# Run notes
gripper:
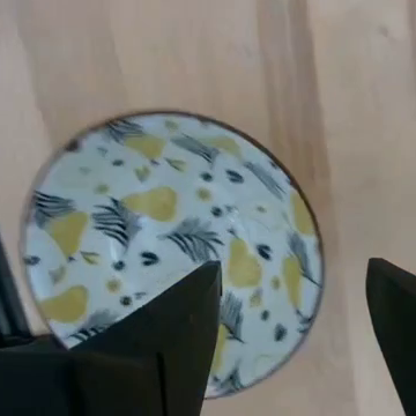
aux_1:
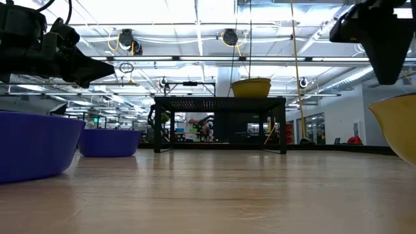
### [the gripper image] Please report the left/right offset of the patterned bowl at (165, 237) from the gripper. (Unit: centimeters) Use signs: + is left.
5

